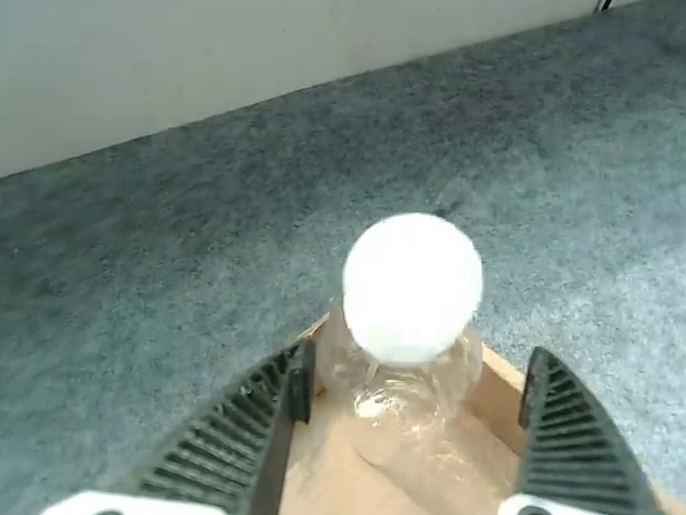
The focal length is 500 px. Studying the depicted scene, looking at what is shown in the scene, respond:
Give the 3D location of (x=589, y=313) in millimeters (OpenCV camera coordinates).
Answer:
(108, 24, 218)

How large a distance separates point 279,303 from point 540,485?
16.4cm

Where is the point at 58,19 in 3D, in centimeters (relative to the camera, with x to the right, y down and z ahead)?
(-13.2, -11.1, 23.9)

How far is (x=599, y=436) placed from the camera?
0.292 feet

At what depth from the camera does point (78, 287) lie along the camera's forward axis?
0.244m

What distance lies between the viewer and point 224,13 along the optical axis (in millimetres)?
264

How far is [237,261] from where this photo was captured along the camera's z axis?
247 millimetres

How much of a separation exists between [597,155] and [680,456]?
0.509 feet

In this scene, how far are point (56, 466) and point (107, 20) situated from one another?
0.659ft

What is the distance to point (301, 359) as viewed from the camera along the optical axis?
0.112 metres

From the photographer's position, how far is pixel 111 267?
0.249m

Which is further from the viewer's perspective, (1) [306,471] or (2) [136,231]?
(2) [136,231]

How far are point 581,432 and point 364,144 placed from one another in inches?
8.63

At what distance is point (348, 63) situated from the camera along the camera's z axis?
0.313 m

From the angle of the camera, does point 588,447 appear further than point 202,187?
No

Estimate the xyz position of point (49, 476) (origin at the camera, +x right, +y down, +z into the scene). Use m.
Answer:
(-0.113, 0.084, 0.197)

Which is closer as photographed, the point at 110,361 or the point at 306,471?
the point at 306,471

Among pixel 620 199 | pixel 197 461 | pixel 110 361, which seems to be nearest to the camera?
pixel 197 461

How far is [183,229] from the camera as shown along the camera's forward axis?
0.259m

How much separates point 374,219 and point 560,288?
0.308 ft

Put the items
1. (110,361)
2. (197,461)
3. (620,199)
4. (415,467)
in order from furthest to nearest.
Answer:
(620,199)
(110,361)
(415,467)
(197,461)

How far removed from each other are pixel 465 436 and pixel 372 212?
11.7 cm

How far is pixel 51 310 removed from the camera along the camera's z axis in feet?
0.782
